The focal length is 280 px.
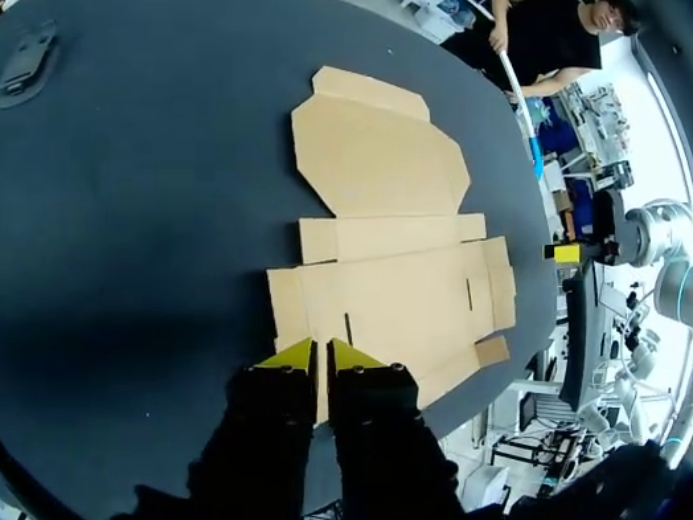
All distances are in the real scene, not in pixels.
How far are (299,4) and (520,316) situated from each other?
628 millimetres

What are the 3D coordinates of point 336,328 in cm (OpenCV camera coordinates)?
(-0.8, 6.0, 23.7)

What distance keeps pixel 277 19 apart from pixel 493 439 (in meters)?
2.437

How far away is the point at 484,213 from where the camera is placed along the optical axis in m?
0.397

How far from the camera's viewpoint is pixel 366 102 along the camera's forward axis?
0.960 feet

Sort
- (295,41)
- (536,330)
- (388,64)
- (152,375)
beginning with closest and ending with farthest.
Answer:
(152,375) → (295,41) → (388,64) → (536,330)

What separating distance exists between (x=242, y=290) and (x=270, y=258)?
0.034m

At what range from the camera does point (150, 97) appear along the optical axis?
0.167 m

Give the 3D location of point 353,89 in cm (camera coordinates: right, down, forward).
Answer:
(1.2, -19.6, 28.0)

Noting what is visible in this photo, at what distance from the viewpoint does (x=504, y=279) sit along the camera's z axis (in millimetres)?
357

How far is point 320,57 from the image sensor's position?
0.270 metres

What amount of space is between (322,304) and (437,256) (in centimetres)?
15.9

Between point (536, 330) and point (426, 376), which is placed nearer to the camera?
point (426, 376)

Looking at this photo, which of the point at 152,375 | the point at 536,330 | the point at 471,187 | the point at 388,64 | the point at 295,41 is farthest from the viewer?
the point at 536,330

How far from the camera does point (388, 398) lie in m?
0.067

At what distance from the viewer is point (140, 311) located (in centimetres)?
15.6

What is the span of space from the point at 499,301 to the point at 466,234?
0.112 meters

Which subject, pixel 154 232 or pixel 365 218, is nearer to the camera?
pixel 154 232

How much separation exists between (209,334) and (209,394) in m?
0.049

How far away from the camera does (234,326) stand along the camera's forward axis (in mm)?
193

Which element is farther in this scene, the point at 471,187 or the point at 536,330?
the point at 536,330

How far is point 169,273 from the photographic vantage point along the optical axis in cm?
17.2

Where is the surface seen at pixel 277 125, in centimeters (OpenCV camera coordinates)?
(-6.3, -12.4, 23.0)
